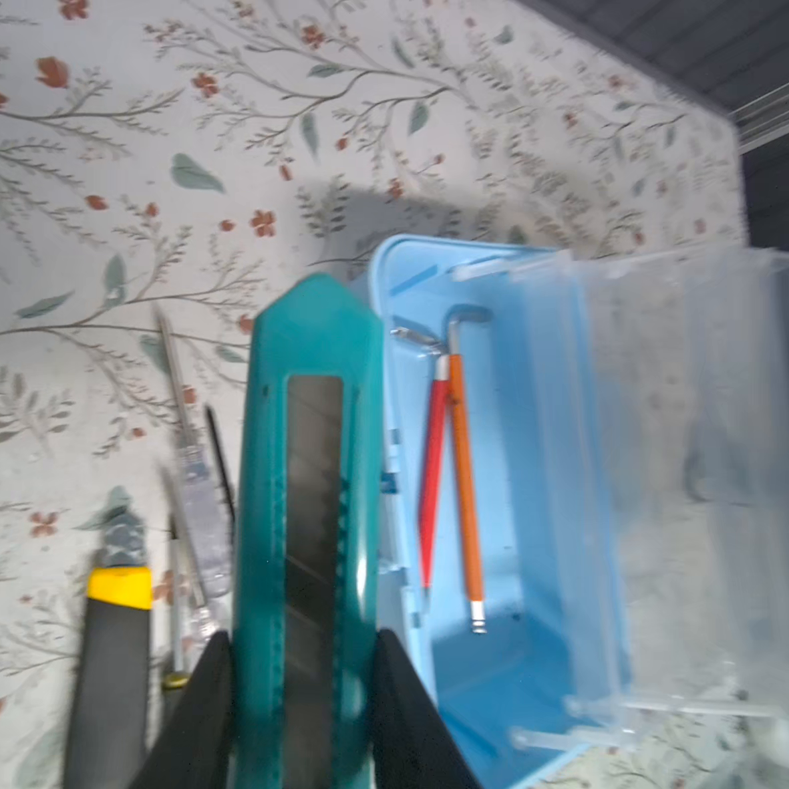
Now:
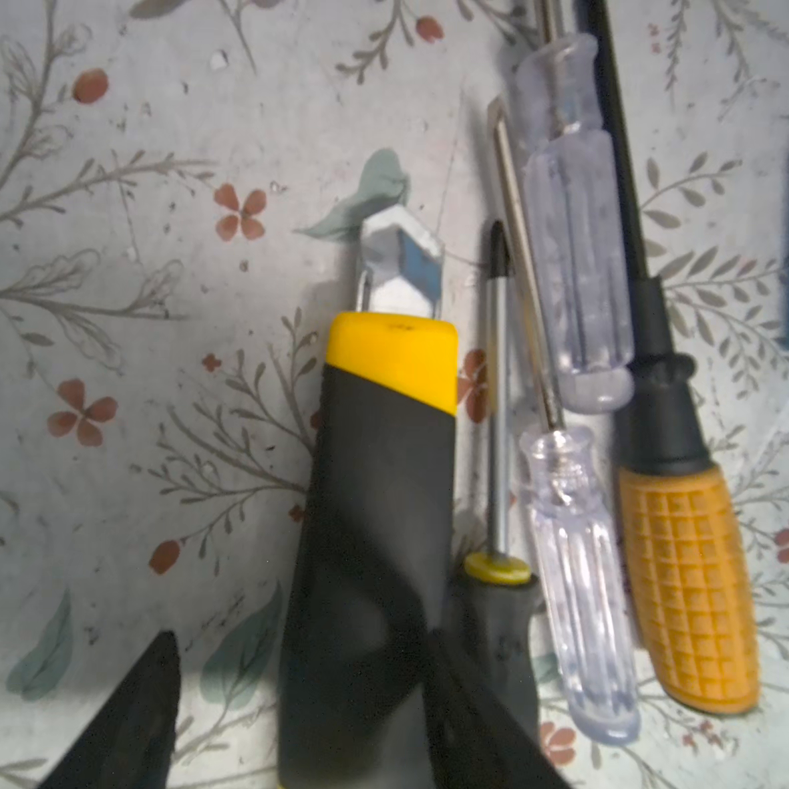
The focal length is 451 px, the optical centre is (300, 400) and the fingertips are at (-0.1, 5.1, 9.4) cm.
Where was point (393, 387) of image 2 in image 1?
[118, 603]
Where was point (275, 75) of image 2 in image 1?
[62, 460]
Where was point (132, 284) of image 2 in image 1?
out of view
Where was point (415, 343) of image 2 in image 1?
[129, 579]
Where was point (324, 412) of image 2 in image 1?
[84, 619]
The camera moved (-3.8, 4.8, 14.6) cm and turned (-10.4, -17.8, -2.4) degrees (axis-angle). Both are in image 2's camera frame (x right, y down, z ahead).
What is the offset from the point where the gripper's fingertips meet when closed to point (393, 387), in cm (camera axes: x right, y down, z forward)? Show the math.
Same point in image 1: (118, 603)
Lens distortion: small
Without the rotation = (118, 603) rotated by (10.4, 17.8, 2.4) degrees = (267, 496)
Shift in x = 267 − 393 = -126 px
Pixels from centre = 267 − 300 = -33 px
Depth = (focal length × move right − pixels from centre × move ahead) ÷ shift = (451 × (-3.8) − (-33) × 14.6) ÷ (-126) = (-1713.8 − (-481.8)) ÷ (-126) = -1232 ÷ (-126) = 9.8 cm
Right of the camera = (x − centre x) × depth ÷ focal length = (393 − 300) × 9.8 ÷ 451 = 2.0 cm
Down from the camera = (y − centre y) × depth ÷ focal length = (387 − 400) × 9.8 ÷ 451 = -0.3 cm
Offset = (right, down, depth) − fingertips = (2.0, -0.3, 9.8) − (-0.1, 5.1, 9.4) = (2.1, -5.4, 0.4) cm
Between the fingers? no
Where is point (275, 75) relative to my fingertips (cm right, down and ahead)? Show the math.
Same point in image 1: (62, 460)
Lens distortion: small, but non-square pixels can throw off triangulation
Depth by eye ≈ 9.9 cm
Right of the camera ≈ -0.5 cm
Down from the camera ≈ -6.7 cm
Offset = (right, down, depth) − fingertips = (-0.5, -6.7, 9.9) − (-0.1, 5.1, 9.4) = (-0.4, -11.8, 0.5) cm
Between the fingers? no
